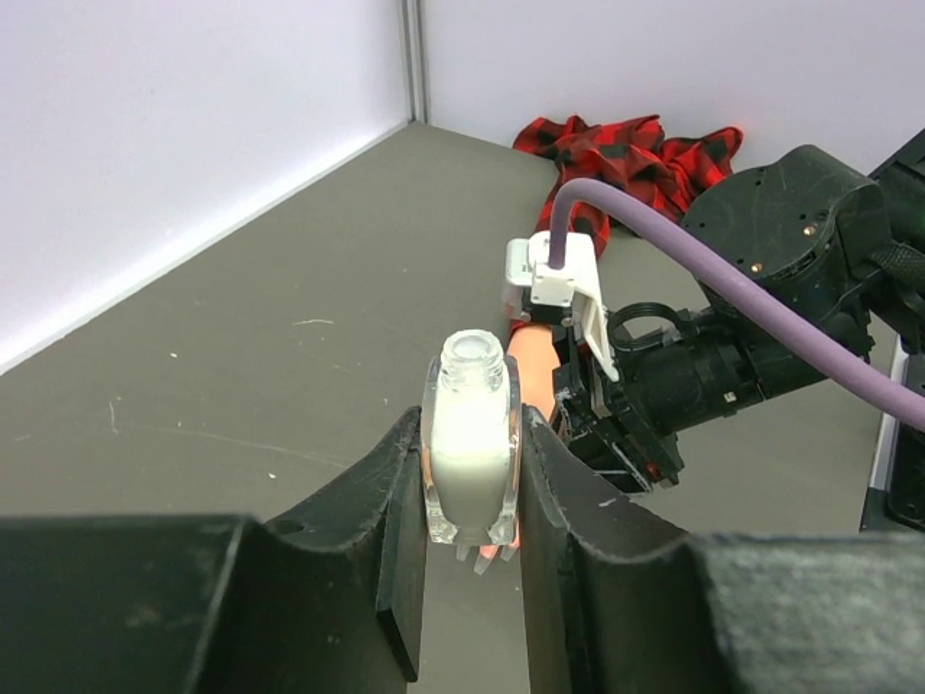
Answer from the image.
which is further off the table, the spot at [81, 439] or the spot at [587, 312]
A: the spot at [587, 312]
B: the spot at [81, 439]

A

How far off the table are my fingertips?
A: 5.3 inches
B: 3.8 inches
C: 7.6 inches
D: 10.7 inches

D

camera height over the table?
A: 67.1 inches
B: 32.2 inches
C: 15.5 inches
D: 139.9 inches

C

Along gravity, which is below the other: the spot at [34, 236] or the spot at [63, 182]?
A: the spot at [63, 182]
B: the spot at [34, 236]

B

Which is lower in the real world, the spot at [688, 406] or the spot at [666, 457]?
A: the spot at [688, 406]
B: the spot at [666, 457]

B

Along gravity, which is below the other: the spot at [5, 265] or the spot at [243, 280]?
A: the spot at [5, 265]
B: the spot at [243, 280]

B

